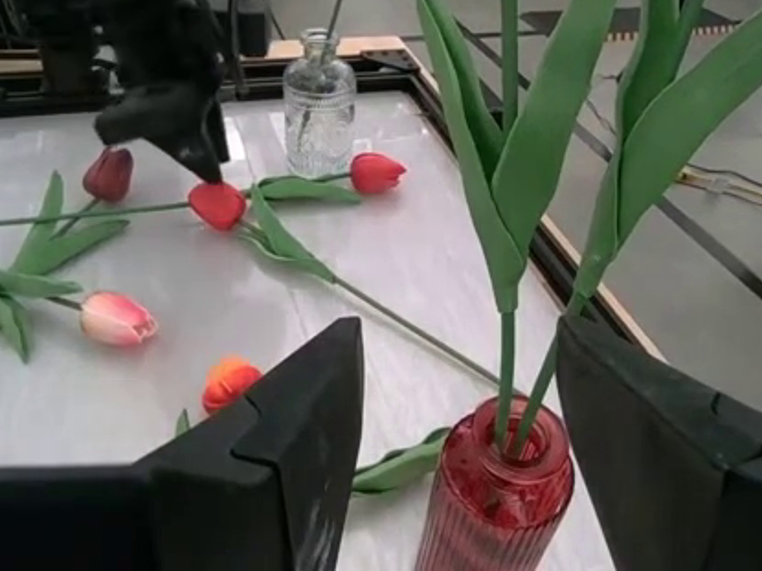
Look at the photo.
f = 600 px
Hooking the red tulip located at [217, 202] and towing it rightward across the picture would take it which way, away from the centre or toward the centre?
toward the centre

If the two objects were actually the same size, which would look bigger in the image, the red vase located at [498, 498] or the red tulip located at [217, 202]?
the red vase

Suppose a cable pulls the red vase located at [498, 498] and the red tulip located at [217, 202] toward the lens at the same speed. Does the red vase located at [498, 498] arrive first?
yes

Which way should the gripper move sideways to bump into the red tulip located at [217, 202], right or left, from the camera's view?
left

